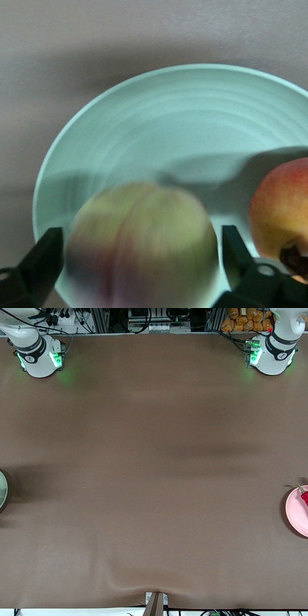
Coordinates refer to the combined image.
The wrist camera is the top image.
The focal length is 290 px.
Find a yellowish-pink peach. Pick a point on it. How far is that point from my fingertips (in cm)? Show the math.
Where the fingertips would meet: pixel (143, 235), depth ~ 16.4 cm
Yellowish-pink peach: pixel (141, 248), depth ~ 11.3 cm
Ahead = object depth - fingertip depth = 11.3 - 16.4 = -5.1 cm
Right of the fingertips ~ 0.3 cm
Down from the fingertips ~ -1.3 cm
Straight-line distance = sqrt(ahead**2 + right**2 + down**2) = sqrt((-5.1)**2 + 0.3**2 + (-1.3)**2) = 5.3 cm
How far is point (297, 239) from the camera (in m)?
0.13
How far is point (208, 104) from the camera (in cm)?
18.3
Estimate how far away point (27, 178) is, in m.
0.21
